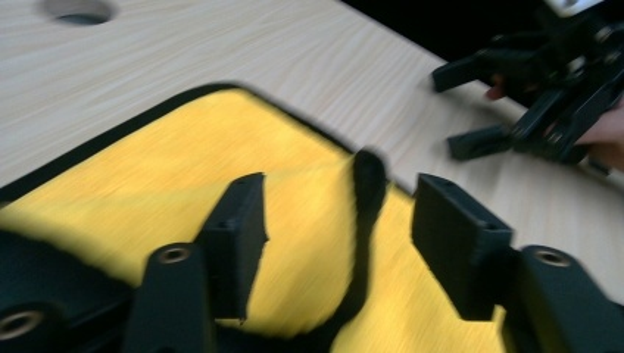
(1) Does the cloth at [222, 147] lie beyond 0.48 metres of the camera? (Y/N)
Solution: N
